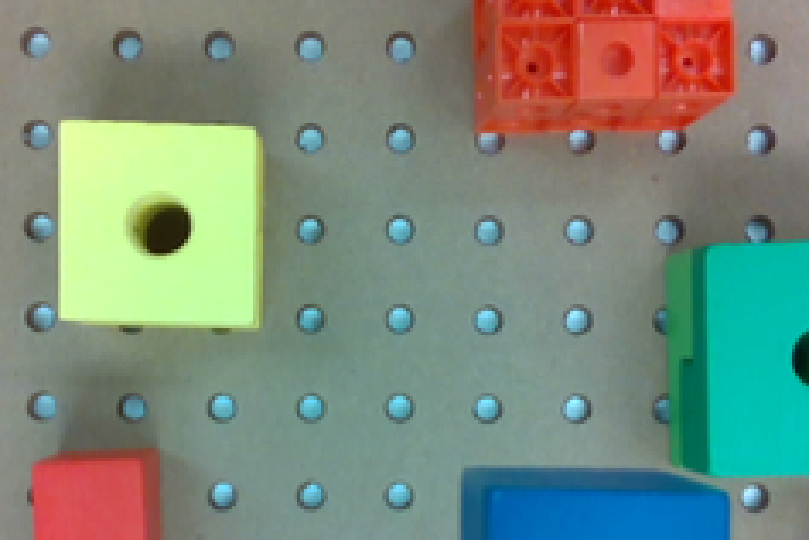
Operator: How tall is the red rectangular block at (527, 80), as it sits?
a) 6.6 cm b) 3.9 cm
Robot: b
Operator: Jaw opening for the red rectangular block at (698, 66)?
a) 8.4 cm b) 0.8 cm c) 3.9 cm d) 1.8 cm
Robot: d
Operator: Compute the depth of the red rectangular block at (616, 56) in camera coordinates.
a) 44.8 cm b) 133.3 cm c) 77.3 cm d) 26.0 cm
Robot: d
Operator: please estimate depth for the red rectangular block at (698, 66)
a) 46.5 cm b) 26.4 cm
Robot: b
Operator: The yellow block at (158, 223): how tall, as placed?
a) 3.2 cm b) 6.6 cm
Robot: a
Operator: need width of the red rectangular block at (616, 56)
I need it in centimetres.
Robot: 1.8 cm
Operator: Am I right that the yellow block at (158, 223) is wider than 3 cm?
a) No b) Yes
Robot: b
